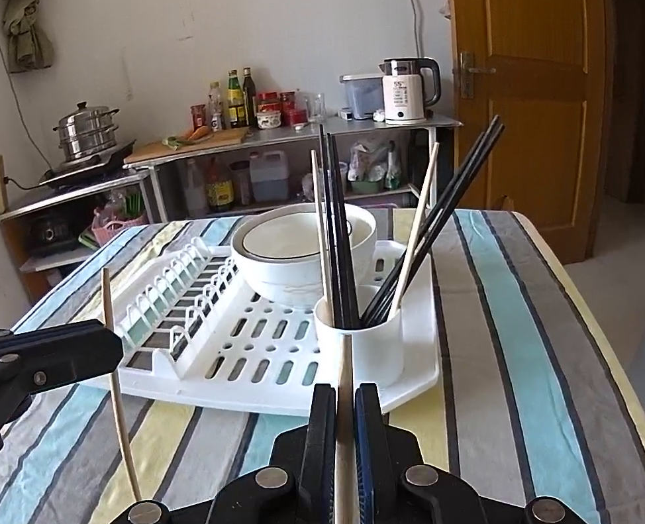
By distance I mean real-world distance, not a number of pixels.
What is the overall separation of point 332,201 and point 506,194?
1.485 meters

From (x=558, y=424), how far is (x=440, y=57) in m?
1.786

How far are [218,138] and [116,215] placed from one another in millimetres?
479

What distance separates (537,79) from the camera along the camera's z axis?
1.367m

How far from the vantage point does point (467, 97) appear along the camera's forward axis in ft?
4.571

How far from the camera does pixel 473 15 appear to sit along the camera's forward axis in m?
1.246

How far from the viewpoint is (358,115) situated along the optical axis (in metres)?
1.559

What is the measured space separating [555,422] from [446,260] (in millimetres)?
277

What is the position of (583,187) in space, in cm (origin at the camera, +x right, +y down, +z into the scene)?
(120.7, -37.4, 160.2)

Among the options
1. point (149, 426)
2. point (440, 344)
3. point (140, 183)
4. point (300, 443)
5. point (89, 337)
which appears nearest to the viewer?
point (300, 443)

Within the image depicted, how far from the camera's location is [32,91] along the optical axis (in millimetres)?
1487

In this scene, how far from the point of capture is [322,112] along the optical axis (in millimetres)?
1603

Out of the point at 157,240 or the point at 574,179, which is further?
the point at 574,179

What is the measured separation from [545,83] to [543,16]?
28.9cm

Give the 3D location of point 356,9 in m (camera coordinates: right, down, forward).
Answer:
(0.135, -1.102, 1.529)

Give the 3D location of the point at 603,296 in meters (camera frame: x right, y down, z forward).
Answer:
(1.267, 0.132, 1.525)

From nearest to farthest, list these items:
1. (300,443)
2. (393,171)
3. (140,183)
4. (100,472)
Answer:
(300,443), (100,472), (140,183), (393,171)

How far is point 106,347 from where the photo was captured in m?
0.141

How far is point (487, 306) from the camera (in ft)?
1.345

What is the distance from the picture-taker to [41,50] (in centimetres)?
137.8

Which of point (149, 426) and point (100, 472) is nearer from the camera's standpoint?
point (100, 472)

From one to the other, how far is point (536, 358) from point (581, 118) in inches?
64.32
